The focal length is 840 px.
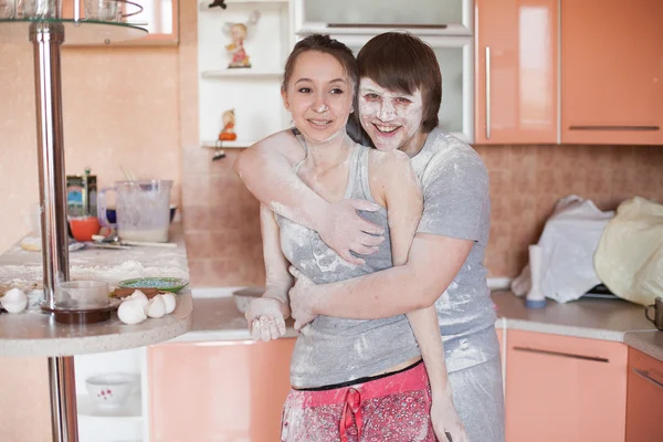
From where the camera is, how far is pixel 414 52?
156 cm

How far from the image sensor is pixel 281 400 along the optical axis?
2.83 meters

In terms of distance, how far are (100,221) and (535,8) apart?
1749mm

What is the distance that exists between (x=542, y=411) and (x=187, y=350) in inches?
48.3

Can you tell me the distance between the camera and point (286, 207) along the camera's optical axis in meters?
1.58

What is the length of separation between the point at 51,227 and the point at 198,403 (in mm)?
1283

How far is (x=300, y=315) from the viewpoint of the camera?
1613 millimetres

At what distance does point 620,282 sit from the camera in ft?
10.3

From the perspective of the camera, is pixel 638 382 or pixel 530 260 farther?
pixel 530 260

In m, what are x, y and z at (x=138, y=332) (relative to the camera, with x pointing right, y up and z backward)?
(-0.34, -0.20, -1.50)

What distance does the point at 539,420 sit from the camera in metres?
2.89

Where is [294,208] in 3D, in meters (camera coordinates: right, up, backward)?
(-0.07, 0.02, -1.57)

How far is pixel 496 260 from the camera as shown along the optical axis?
3.52 m

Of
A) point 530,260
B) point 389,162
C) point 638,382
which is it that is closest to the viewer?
point 389,162

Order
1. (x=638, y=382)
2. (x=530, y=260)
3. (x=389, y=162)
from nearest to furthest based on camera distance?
(x=389, y=162), (x=638, y=382), (x=530, y=260)

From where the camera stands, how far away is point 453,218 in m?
1.52

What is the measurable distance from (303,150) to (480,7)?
1.59 metres

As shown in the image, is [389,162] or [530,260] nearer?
[389,162]

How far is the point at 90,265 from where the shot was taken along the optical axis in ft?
7.60

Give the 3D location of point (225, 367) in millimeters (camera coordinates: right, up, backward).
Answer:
(-354, -491, -2812)

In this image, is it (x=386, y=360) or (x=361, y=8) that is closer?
(x=386, y=360)

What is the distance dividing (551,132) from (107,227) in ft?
5.43

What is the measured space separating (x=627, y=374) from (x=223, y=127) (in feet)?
5.47
